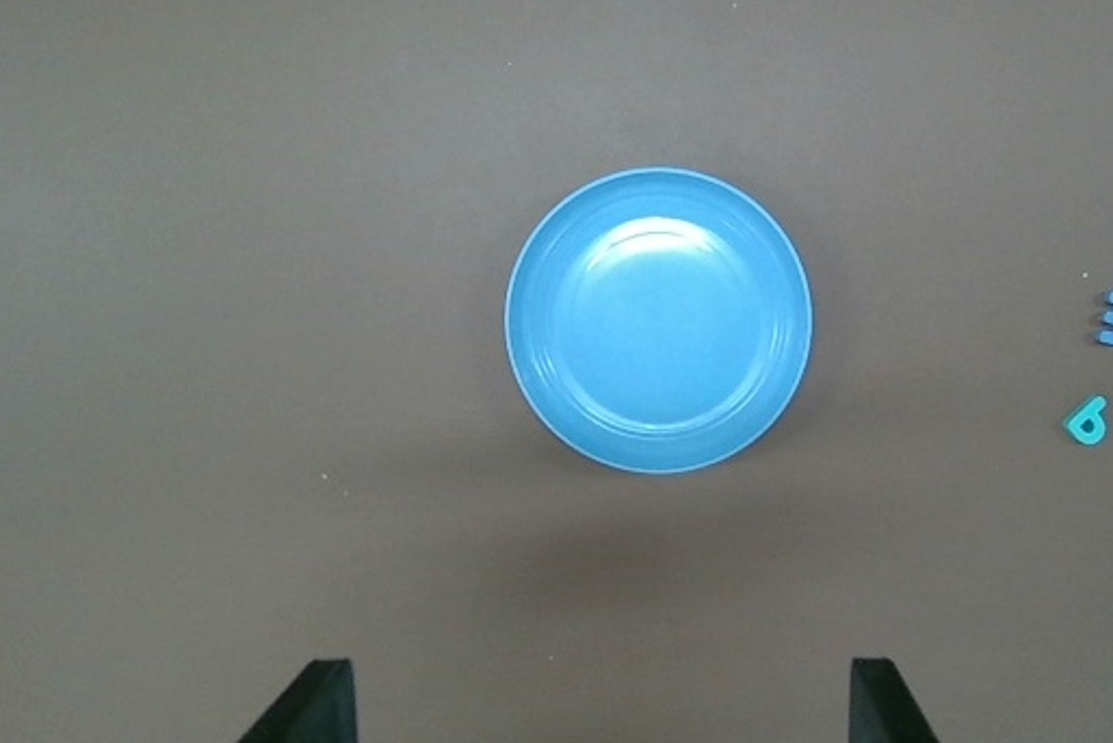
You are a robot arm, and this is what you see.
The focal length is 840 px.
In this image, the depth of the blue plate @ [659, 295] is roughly 21.9 inches.
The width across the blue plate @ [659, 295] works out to 7.7 inches.
